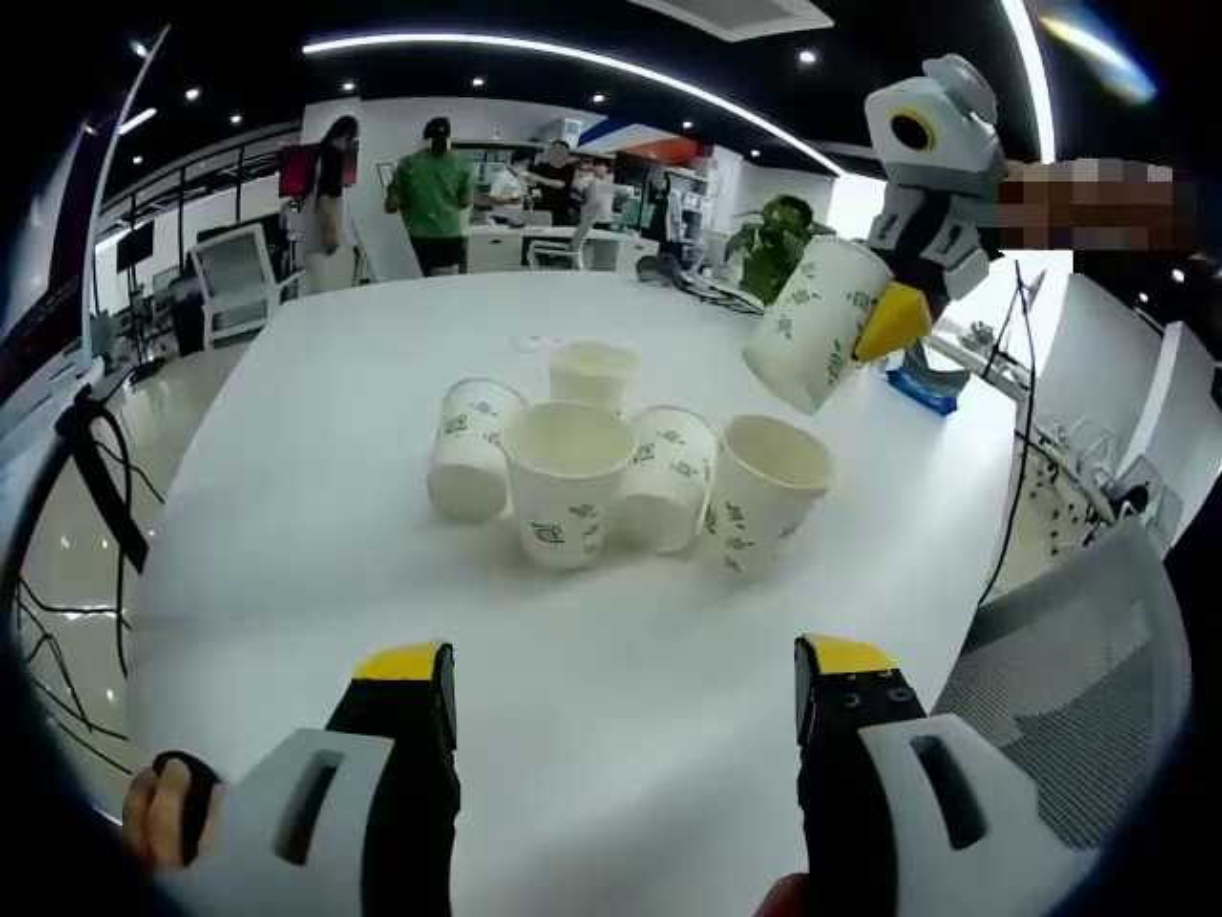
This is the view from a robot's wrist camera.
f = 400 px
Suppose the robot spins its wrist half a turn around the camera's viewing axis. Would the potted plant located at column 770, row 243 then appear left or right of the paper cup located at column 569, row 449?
Left
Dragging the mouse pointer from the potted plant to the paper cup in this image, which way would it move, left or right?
Left
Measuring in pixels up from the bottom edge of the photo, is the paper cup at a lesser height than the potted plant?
Yes
